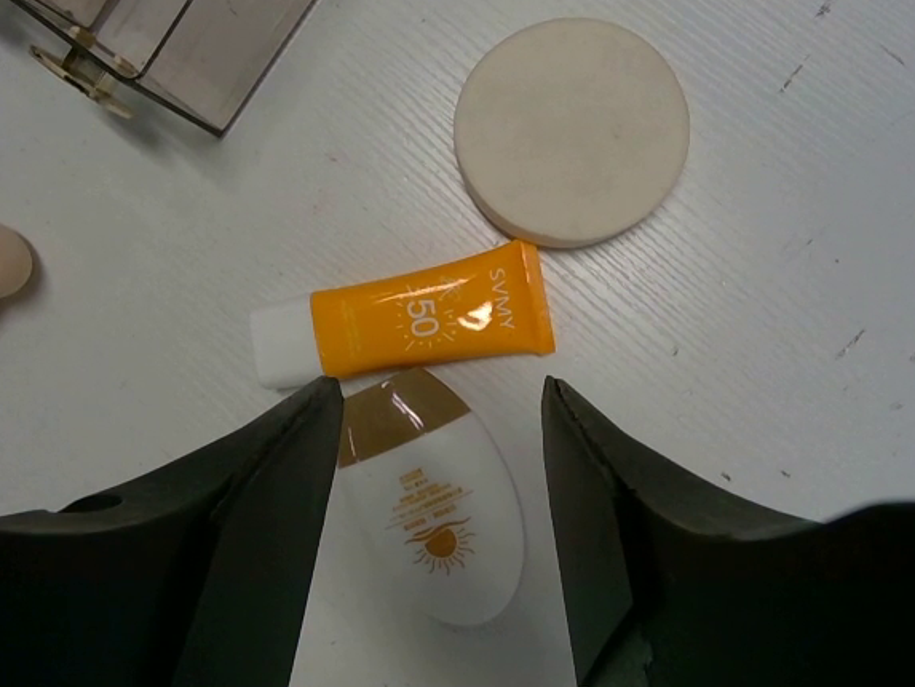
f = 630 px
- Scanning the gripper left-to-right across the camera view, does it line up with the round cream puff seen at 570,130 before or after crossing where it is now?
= after
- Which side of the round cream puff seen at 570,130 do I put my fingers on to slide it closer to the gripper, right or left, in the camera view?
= right
